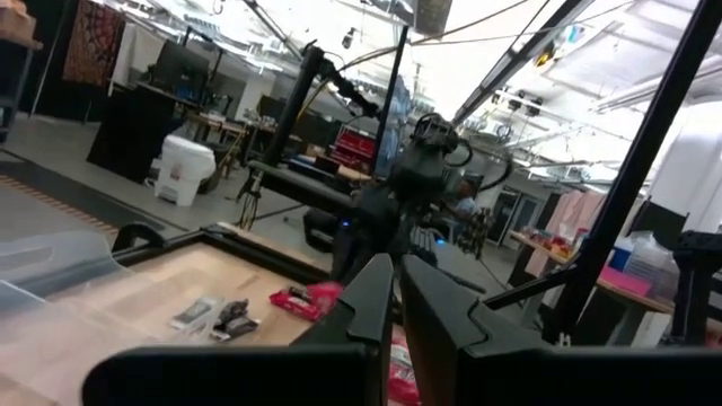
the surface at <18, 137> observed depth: 410.9 cm
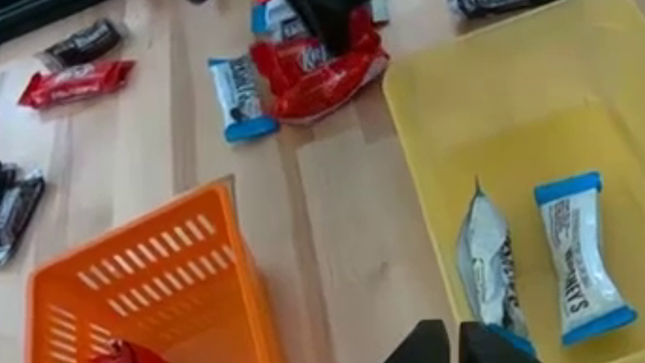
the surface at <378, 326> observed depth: 30.0 cm
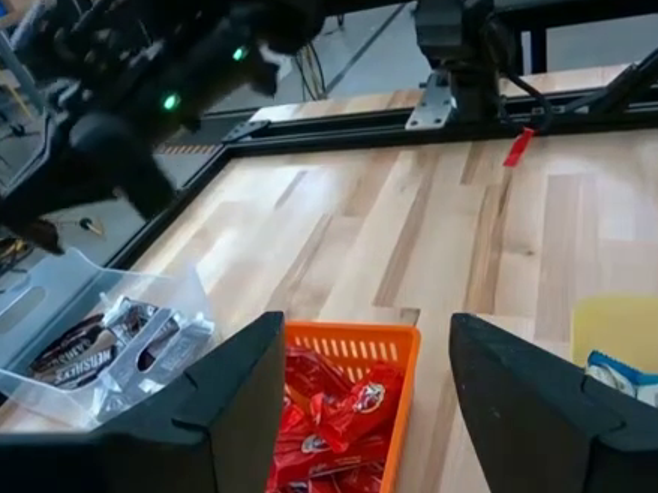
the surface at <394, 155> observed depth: 61.9 cm
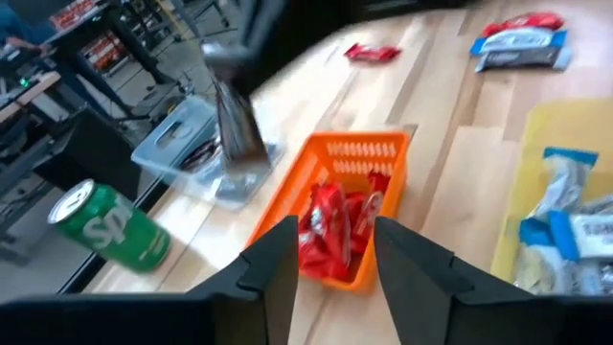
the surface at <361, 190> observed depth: 33.8 cm
